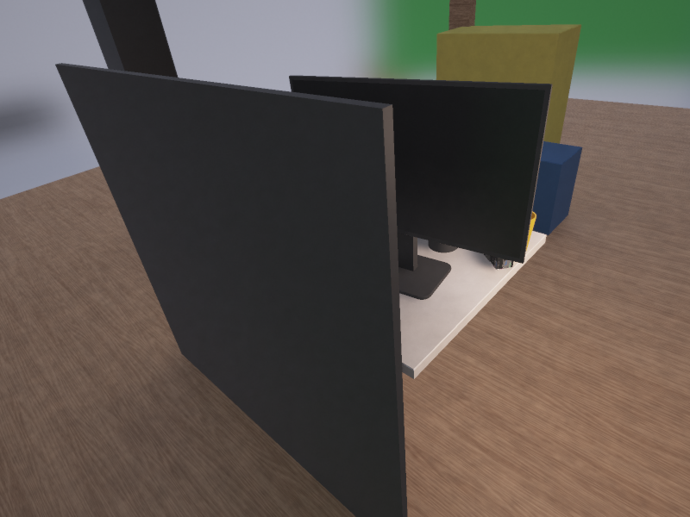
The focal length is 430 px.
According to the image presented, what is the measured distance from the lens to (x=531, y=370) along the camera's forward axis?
1.77m

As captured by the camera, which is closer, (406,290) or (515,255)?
(515,255)

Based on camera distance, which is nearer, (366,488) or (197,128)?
(197,128)

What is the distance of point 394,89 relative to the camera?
902mm

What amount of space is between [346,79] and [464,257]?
571 mm

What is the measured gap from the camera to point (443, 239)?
1025 mm

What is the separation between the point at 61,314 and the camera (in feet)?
7.97

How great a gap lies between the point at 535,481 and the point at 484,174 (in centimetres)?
109.7

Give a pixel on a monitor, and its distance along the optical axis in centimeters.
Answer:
(455, 164), 90.8 centimeters

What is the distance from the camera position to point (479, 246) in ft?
3.21

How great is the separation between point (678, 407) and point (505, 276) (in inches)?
41.55

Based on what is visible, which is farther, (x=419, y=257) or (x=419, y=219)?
(x=419, y=257)

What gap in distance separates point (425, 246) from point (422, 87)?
1.682ft

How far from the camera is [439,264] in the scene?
1161 mm

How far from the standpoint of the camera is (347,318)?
0.83 meters

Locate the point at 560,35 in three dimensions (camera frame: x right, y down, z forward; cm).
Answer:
(119.0, -123.3, 236.2)

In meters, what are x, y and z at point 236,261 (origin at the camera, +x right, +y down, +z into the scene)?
(-0.272, 0.008, 1.075)

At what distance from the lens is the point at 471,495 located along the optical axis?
1.38 m
